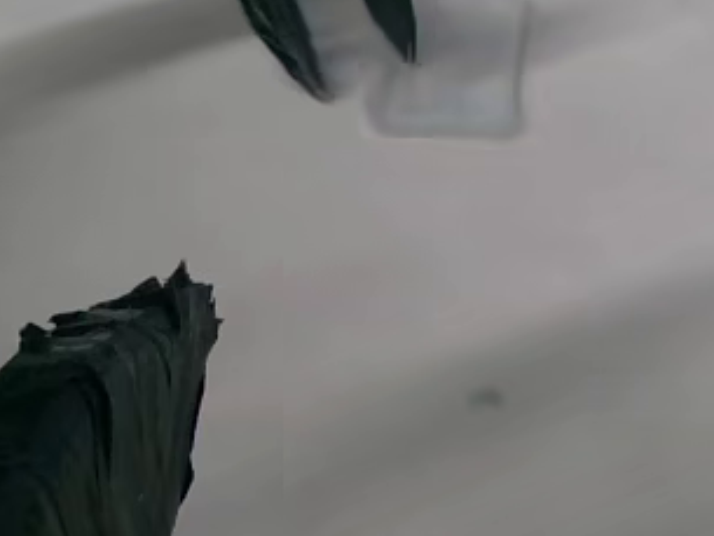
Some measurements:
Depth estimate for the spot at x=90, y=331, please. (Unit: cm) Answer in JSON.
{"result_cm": 8.2}
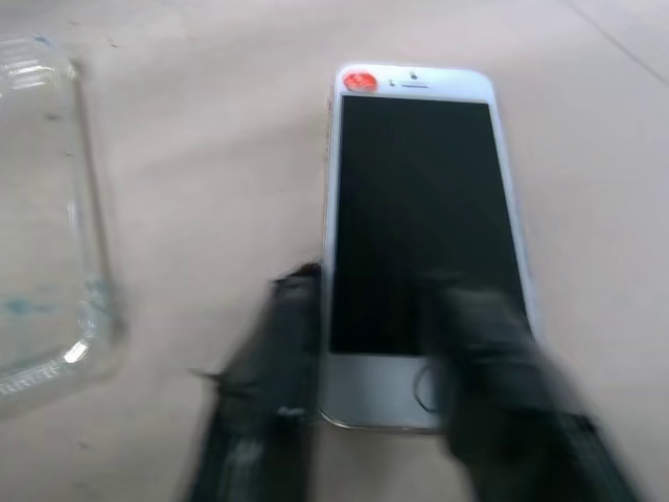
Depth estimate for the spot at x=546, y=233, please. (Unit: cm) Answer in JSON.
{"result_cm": 11.4}
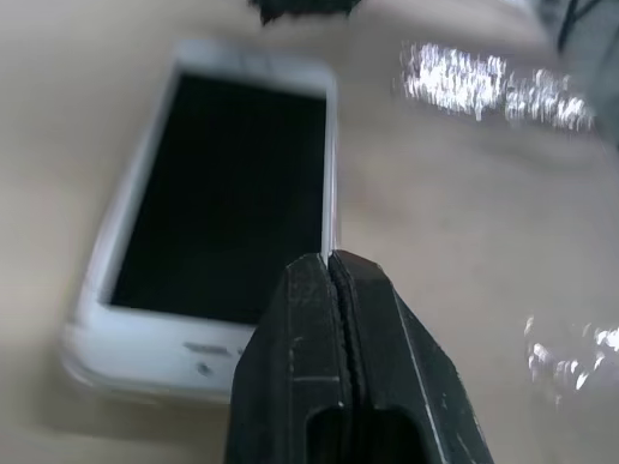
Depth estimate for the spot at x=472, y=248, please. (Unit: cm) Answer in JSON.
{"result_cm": 13.4}
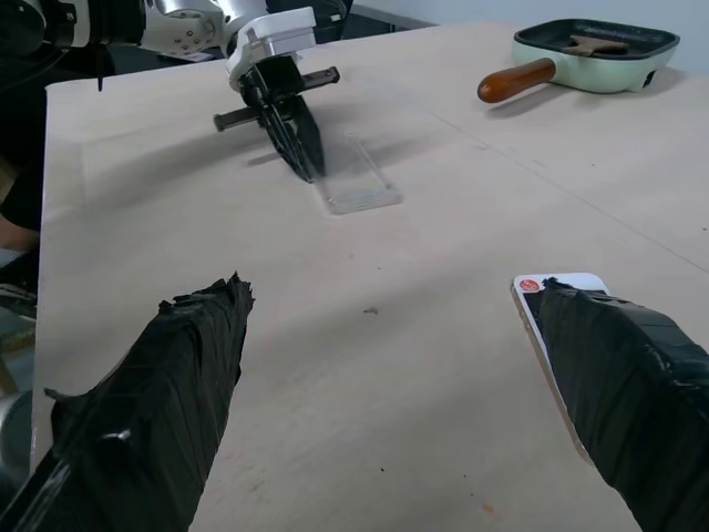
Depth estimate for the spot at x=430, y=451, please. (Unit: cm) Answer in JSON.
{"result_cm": 17.8}
